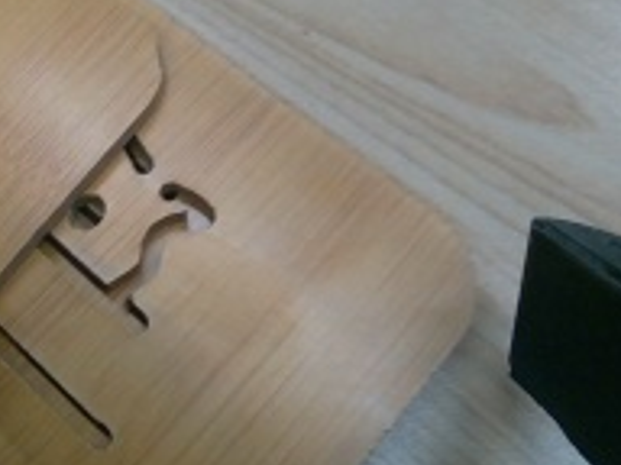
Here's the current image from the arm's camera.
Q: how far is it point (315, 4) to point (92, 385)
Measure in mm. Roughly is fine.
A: Somewhere around 80 mm.
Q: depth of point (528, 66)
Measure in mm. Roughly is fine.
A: 133 mm or so.
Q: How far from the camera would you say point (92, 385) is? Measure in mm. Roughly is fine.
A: It's roughly 96 mm from the lens.
